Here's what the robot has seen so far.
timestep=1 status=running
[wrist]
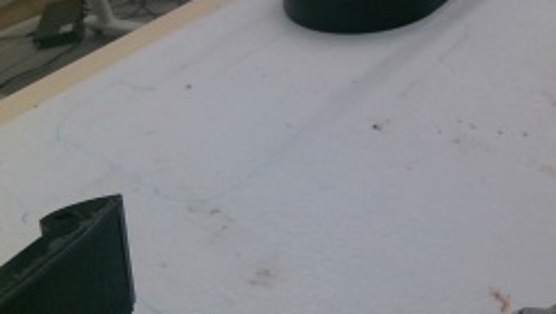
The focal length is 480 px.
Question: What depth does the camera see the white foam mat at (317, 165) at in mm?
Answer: about 285 millimetres

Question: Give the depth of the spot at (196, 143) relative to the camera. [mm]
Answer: about 322 millimetres

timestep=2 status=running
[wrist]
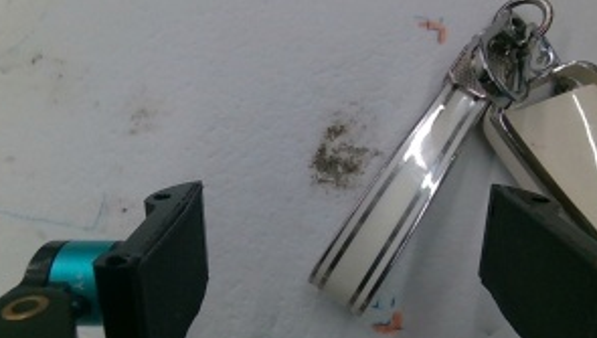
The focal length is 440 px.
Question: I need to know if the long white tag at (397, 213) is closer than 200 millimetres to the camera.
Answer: yes

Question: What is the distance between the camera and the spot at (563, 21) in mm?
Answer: about 148 millimetres

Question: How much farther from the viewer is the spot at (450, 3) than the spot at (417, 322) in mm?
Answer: about 27 millimetres

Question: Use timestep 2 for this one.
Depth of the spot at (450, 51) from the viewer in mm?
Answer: about 151 millimetres

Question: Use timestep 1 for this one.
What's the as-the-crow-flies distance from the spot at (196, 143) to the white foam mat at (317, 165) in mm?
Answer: about 87 millimetres

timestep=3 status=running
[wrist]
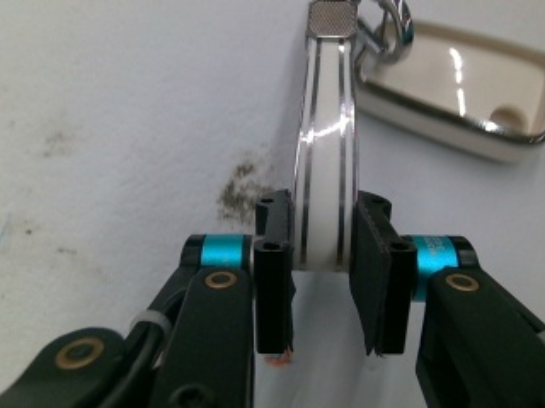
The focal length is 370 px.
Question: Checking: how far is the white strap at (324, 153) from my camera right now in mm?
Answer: about 97 millimetres

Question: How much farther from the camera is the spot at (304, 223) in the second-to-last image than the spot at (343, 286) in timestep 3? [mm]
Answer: 21 millimetres

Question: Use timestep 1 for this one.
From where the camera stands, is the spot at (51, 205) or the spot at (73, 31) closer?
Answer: the spot at (51, 205)

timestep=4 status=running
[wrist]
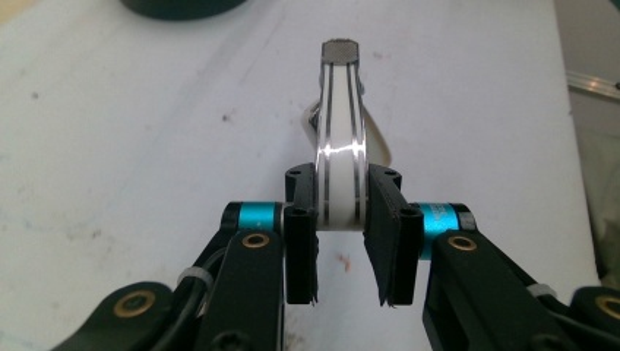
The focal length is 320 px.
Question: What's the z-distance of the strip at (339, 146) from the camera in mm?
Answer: about 103 millimetres

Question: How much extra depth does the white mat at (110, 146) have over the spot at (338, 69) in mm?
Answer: about 88 millimetres

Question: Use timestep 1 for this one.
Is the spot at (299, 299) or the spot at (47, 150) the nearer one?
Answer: the spot at (299, 299)

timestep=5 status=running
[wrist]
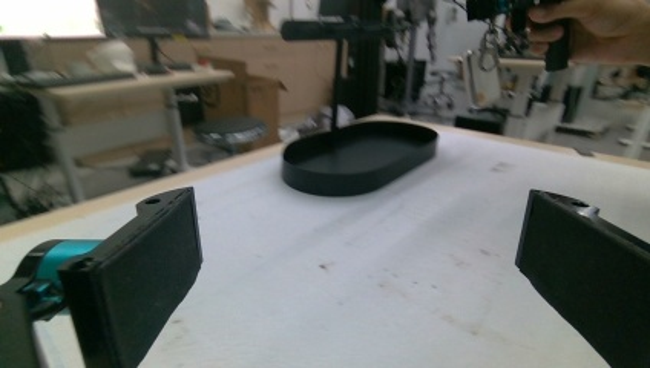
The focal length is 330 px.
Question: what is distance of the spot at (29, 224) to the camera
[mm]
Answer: about 371 millimetres

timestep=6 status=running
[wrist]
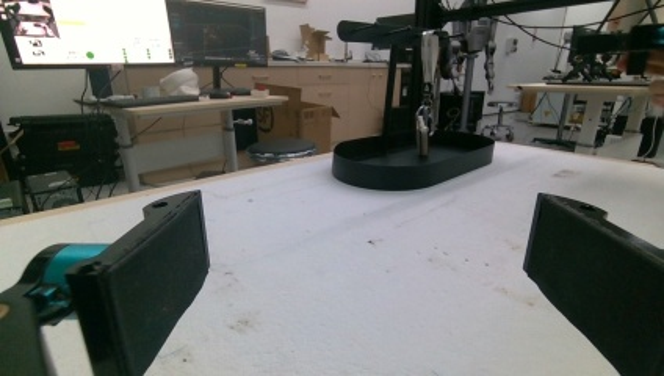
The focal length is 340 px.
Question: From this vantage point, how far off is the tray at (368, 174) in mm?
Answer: about 404 millimetres

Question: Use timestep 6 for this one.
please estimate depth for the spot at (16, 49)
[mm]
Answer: about 1205 millimetres

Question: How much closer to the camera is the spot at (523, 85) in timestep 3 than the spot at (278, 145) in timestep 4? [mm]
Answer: 97 millimetres

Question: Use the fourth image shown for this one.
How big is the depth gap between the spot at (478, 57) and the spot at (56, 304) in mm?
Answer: about 115 millimetres

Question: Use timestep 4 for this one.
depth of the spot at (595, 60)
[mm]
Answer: about 1214 millimetres

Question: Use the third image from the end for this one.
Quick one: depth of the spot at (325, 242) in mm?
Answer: about 196 millimetres

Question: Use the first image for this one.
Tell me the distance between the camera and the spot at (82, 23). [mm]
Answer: about 2103 millimetres

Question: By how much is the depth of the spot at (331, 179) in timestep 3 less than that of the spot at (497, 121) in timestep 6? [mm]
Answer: 3510 millimetres

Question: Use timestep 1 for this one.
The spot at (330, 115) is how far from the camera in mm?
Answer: about 323 millimetres

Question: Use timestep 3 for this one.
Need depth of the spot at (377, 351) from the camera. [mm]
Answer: about 80 millimetres

